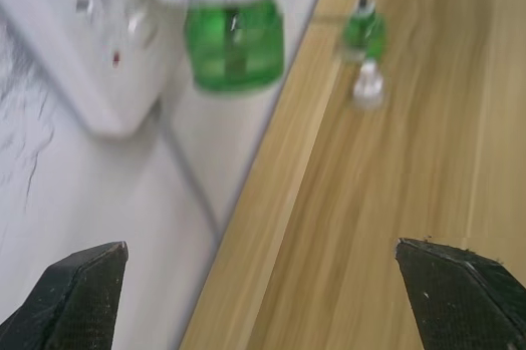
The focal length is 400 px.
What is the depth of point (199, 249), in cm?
34.0
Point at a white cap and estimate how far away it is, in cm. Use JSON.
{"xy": [367, 90], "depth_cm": 36.9}
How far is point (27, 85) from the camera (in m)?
0.17
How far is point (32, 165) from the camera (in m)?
0.18
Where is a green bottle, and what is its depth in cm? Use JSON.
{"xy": [234, 41], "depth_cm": 15.7}
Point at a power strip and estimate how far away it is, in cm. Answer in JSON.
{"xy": [104, 40], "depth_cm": 17.4}
